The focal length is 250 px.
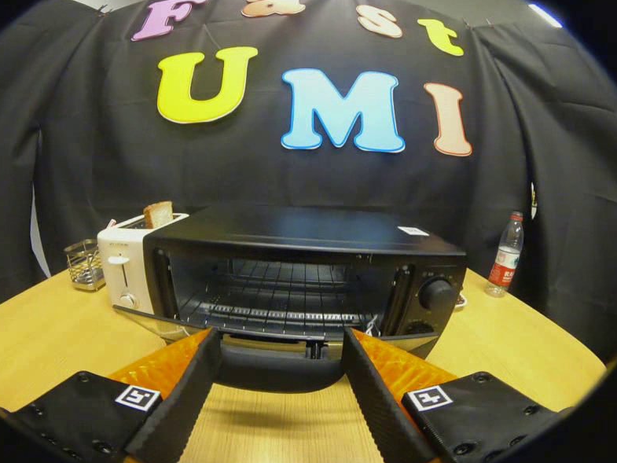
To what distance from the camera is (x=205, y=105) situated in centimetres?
58.1

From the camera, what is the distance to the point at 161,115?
0.565m

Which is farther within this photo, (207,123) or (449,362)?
(207,123)

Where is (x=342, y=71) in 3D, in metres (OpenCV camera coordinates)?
(0.113, -0.545, 0.602)

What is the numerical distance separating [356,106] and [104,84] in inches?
33.63

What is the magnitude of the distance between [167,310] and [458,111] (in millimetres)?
981

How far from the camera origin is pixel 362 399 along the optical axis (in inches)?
3.58

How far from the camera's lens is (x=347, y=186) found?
67.6cm

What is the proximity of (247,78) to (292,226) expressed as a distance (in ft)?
1.932

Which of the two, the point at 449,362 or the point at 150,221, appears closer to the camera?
the point at 449,362

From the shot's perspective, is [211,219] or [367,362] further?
[211,219]

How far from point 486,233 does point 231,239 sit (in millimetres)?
868

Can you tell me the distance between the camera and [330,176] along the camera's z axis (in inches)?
26.21

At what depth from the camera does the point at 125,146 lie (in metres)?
0.563

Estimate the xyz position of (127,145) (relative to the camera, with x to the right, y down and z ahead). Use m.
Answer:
(-0.529, -0.296, 0.563)

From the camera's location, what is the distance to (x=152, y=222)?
15.73 inches

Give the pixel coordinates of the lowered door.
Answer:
(280, 363)

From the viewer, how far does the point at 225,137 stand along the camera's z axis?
0.613 meters
